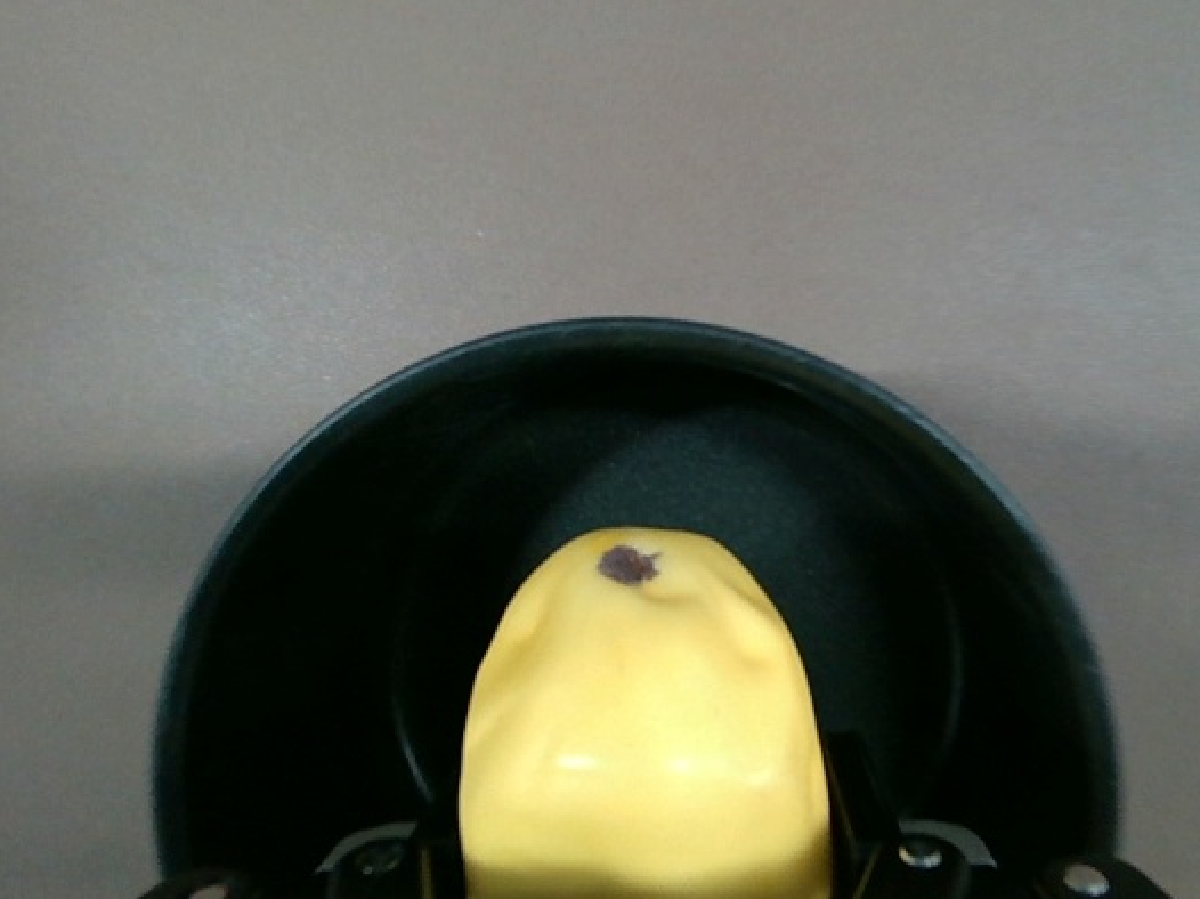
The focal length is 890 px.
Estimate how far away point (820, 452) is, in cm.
22.8
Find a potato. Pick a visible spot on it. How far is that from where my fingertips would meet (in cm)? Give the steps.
Where the fingertips would meet: at (670, 772), depth ≈ 16.4 cm
Potato: at (646, 779), depth ≈ 10.2 cm
Ahead = object depth - fingertip depth = 10.2 - 16.4 = -6.2 cm
Right of the fingertips ≈ 0.1 cm
Down from the fingertips ≈ -2.2 cm
Distance = sqrt(ahead^2 + right^2 + down^2) = sqrt((-6.2)^2 + 0.1^2 + (-2.2)^2) = 6.6 cm
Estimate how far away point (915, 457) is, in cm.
15.4
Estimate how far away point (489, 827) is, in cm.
10.6
